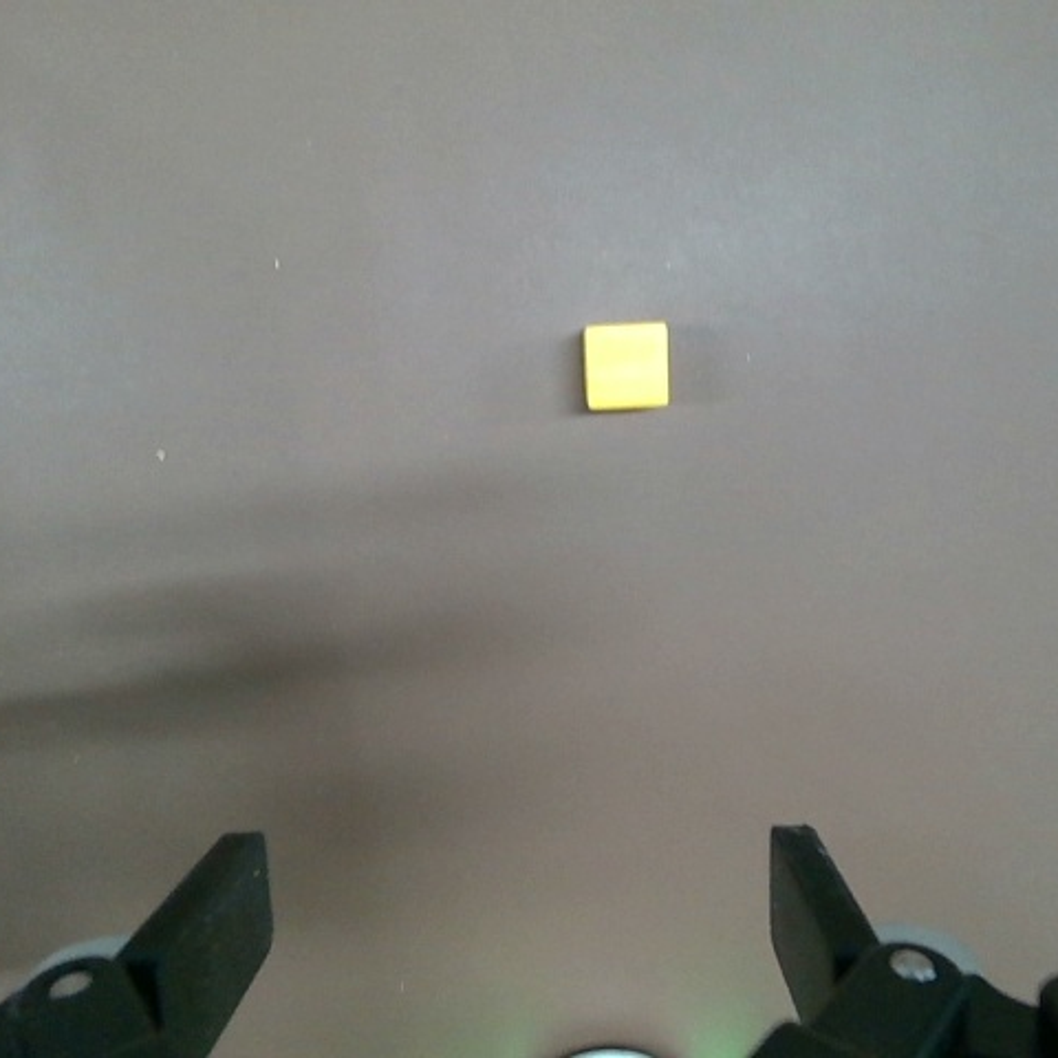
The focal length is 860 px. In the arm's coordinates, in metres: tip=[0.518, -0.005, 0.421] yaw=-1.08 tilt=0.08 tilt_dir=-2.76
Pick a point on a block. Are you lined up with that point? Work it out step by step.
Block: at (627, 353)
Going straight down, the gripper lands at: (559, 497)
Offset right in the picture ≈ 0.044 m
Offset up in the picture ≈ 0.095 m
Picture right, in the arm's axes = (cos(yaw), sin(yaw)) = (cos(-1.08), sin(-1.08)) = (0.471, -0.882)
Picture up, in the arm's axes = (-sin(yaw), cos(yaw)) = (0.882, 0.471)
Move = offset right × picture right + offset up × picture up = 0.044 × (0.471, -0.882) + 0.095 × (0.882, 0.471) = (0.105, 0.006) m
Target = tip + move = (0.518, -0.005) + (0.105, 0.006) = (0.623, 0.001) m
Distance to move = √(0.105² + 0.006²) = 0.105 m
Lined up (within 0.02 m)? 0.105 ≥ 0.02, so no
